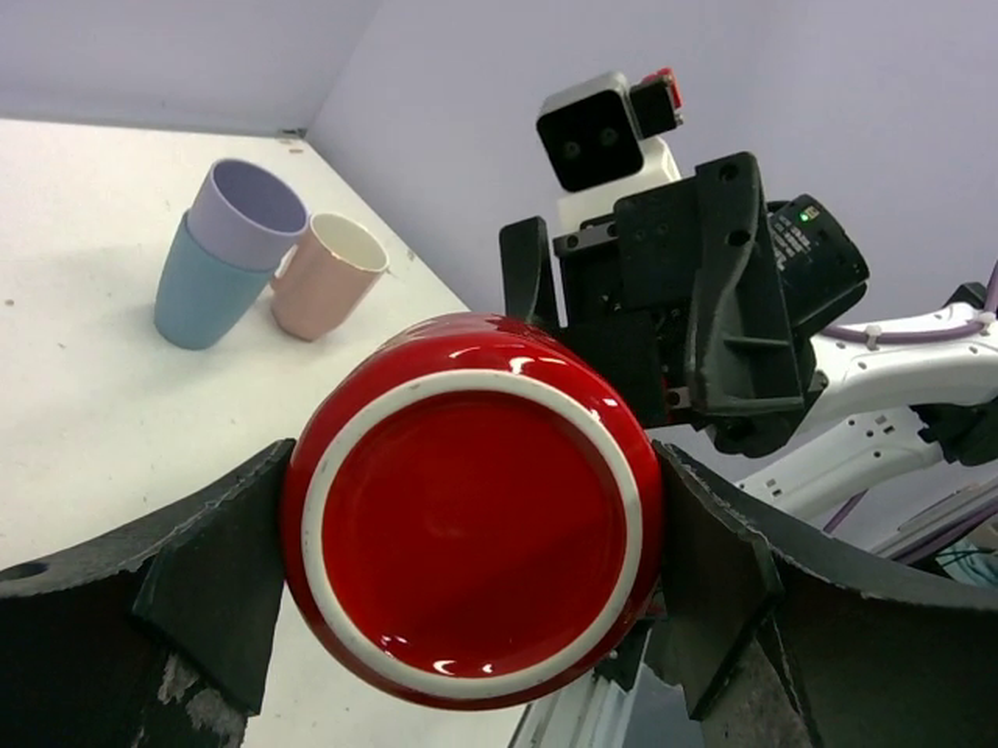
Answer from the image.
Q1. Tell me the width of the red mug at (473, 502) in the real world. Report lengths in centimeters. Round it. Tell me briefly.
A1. About 7 centimeters, judging by the image.

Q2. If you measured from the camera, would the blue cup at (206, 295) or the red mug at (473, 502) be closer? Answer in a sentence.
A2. The red mug is closer to the camera.

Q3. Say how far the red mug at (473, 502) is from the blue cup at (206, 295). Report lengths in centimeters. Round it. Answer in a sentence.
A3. It's about 43 centimeters.

